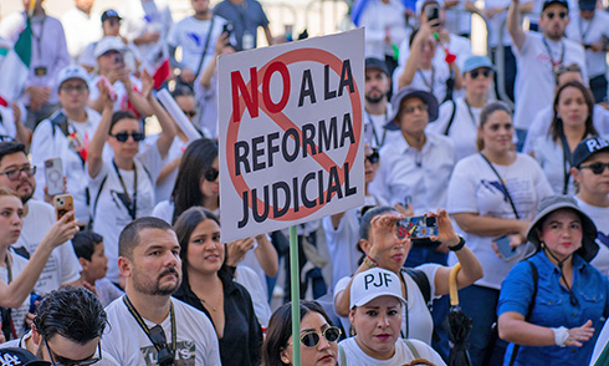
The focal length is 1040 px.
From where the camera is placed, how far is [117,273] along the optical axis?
23.8 feet

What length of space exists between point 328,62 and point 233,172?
66cm

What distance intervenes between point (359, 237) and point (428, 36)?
12.1 ft

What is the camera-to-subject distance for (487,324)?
7.08 metres

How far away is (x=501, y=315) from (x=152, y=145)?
148 inches

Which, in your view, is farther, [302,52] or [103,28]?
[103,28]

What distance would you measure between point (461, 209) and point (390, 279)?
205cm

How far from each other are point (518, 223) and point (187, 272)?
2.60 metres

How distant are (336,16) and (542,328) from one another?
1152cm

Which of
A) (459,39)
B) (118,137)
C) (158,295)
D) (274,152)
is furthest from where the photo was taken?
(459,39)

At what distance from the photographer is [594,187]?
6745 mm

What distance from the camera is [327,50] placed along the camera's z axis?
4323mm

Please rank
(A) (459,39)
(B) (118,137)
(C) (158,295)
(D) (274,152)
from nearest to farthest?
(D) (274,152) < (C) (158,295) < (B) (118,137) < (A) (459,39)

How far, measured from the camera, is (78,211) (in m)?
7.93

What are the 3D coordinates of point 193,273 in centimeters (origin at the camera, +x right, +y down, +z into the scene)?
(-61, 49, 571)

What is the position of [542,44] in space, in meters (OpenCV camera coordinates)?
(2.37, -1.38, 10.38)

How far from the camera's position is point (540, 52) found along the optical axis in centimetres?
1032

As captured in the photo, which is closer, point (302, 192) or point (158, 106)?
point (302, 192)

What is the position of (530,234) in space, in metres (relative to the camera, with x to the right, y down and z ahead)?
(1.33, 0.30, 6.15)

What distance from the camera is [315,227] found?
7.75 m

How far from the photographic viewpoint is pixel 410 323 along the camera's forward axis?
584 centimetres

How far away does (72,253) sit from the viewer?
21.3ft

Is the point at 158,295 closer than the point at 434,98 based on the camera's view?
Yes
